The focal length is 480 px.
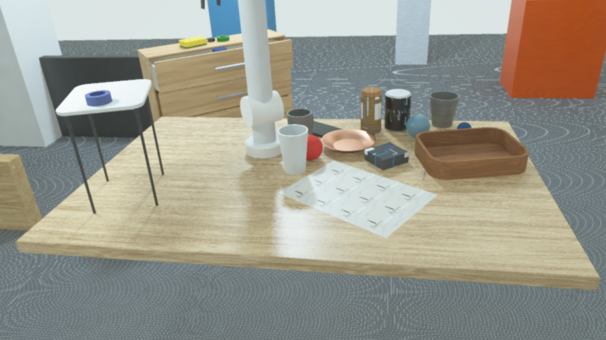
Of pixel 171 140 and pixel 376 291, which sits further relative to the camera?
pixel 376 291

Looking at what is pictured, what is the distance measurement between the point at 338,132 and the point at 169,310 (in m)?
0.88

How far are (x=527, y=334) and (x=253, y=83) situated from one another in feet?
3.77

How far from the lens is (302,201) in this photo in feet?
3.52

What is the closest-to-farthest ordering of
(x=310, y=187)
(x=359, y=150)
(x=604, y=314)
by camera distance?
1. (x=310, y=187)
2. (x=359, y=150)
3. (x=604, y=314)

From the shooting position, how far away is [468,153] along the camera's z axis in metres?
1.24

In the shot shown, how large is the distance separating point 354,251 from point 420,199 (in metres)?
0.24

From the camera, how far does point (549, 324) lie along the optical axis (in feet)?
5.02

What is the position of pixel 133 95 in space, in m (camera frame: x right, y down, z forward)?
(-0.363, -0.160, 1.020)

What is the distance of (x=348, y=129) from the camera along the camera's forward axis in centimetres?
138.2

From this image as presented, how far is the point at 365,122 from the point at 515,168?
0.42 metres

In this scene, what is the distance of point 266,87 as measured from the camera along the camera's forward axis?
1217 mm

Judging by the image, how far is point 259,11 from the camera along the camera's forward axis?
1132 mm

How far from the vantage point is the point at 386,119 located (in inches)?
55.10

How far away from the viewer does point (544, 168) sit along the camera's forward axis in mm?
2460

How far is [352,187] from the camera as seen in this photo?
44.06 inches

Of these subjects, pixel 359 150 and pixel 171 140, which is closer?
pixel 359 150

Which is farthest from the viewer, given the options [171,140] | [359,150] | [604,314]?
[604,314]

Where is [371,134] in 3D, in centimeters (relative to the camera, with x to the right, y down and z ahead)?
(19.3, -9.9, 133.9)

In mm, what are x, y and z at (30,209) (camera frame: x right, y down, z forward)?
(-1226, 176, 2149)

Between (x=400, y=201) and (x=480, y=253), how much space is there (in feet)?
0.74

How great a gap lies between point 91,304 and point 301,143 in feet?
3.59
